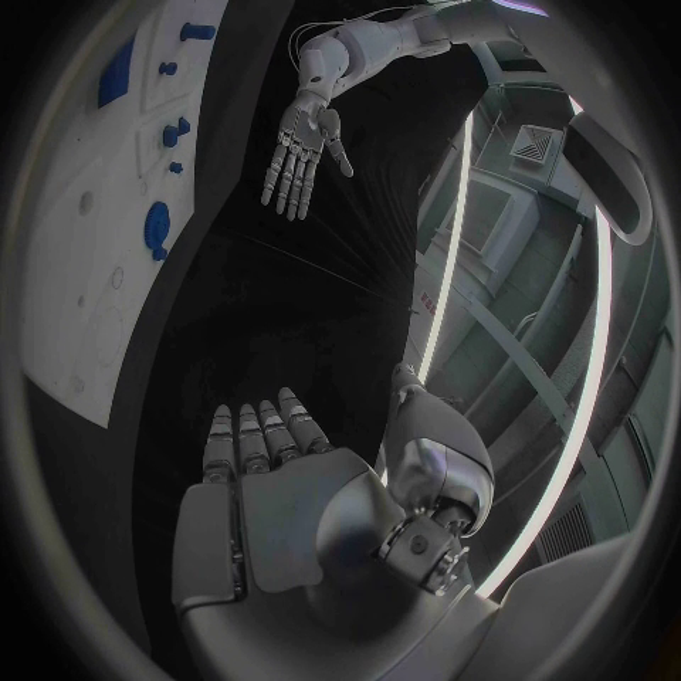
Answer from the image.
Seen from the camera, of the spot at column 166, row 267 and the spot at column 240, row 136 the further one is the spot at column 240, row 136.
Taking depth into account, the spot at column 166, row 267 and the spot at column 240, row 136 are 43 centimeters apart.
